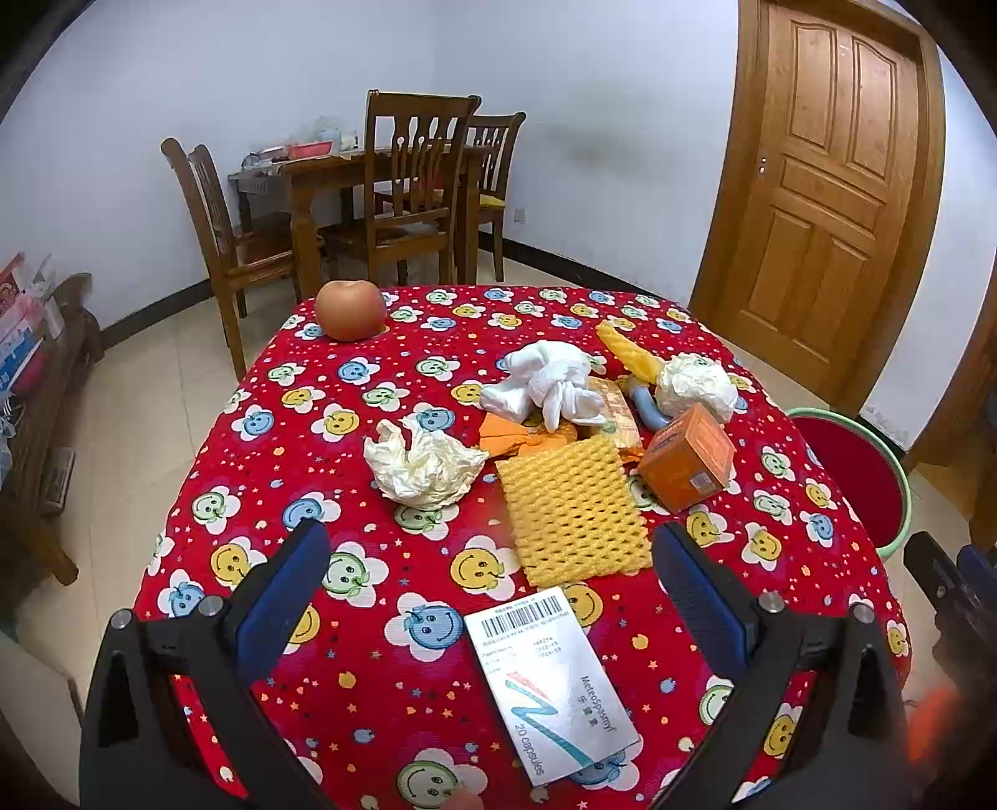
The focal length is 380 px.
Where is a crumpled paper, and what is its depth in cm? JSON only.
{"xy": [424, 461], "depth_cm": 21.1}
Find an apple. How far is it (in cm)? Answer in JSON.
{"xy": [349, 309], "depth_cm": 35.3}
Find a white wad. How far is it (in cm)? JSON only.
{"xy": [549, 384], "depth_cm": 25.5}
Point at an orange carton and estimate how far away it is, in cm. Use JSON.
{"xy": [685, 458], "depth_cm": 20.7}
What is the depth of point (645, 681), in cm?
14.5
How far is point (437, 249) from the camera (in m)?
1.306
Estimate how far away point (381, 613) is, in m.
0.171
